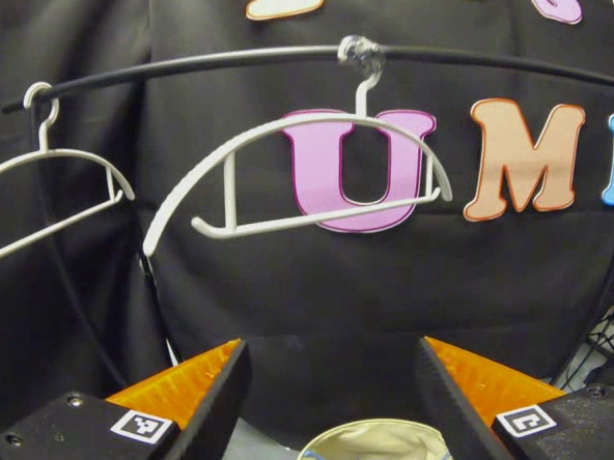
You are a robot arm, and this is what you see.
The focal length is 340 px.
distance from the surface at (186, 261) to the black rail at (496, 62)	71.1 cm
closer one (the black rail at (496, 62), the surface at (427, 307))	The black rail at (496, 62)
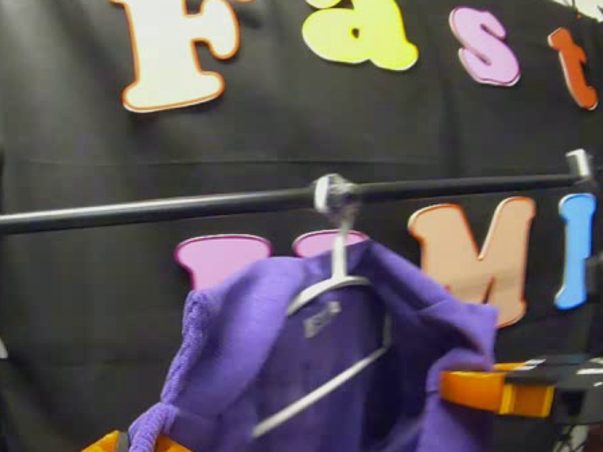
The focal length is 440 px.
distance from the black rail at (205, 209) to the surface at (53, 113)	48.0 cm
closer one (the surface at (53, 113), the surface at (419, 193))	The surface at (419, 193)
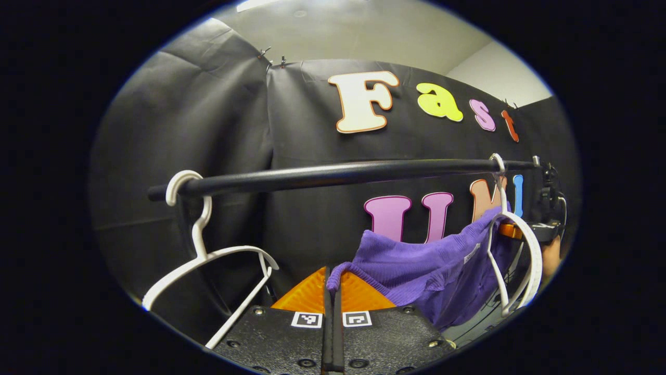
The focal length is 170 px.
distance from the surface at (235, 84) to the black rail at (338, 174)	49.2 cm
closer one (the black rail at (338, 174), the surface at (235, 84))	The black rail at (338, 174)
